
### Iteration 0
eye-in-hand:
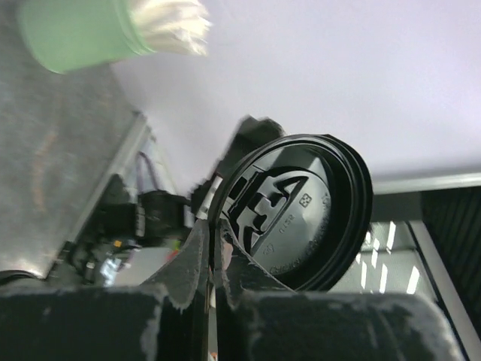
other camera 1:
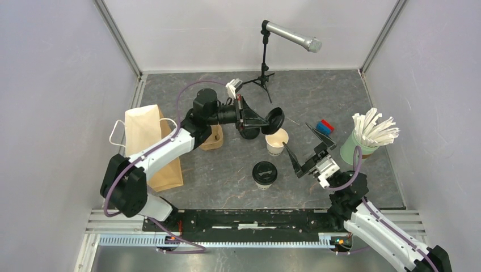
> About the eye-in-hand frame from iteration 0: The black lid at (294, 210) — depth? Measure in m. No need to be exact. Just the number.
0.17
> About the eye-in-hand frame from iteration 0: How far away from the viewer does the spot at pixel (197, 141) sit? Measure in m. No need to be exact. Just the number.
0.80

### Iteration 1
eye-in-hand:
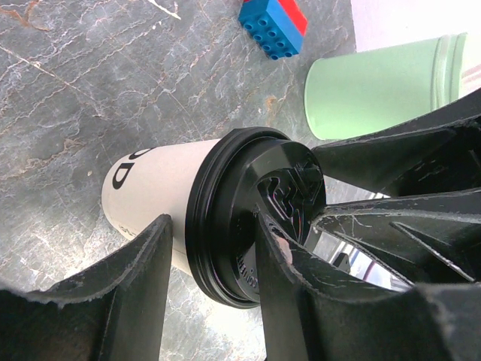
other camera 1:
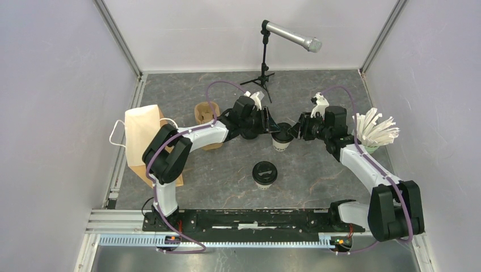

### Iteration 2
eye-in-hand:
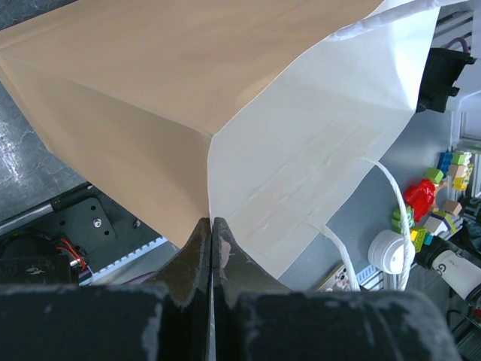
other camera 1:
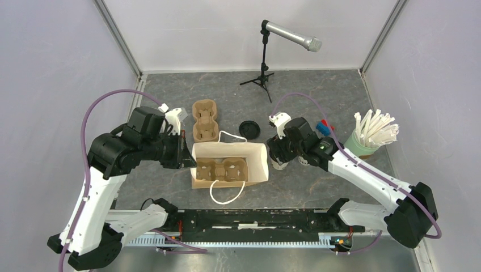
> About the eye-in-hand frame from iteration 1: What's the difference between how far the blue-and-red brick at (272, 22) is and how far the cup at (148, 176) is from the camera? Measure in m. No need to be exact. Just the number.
0.12
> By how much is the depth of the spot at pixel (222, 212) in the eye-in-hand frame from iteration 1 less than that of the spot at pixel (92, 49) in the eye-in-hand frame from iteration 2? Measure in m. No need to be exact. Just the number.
0.05
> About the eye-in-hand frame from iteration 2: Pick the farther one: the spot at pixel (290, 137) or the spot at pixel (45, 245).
spot at pixel (45, 245)
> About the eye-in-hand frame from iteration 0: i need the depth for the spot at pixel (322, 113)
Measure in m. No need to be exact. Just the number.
0.74
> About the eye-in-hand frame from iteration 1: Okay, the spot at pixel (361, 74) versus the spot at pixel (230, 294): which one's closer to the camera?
spot at pixel (230, 294)
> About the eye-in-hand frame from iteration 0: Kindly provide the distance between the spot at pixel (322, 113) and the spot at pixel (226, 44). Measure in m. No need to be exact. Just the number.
0.26
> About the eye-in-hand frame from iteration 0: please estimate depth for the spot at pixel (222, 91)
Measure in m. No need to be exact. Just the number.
0.71
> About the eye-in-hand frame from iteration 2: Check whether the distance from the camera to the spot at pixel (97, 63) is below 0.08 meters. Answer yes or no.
no
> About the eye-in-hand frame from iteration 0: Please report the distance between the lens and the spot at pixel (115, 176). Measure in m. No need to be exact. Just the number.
0.59
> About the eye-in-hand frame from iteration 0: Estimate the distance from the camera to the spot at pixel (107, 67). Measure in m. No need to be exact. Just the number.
0.62
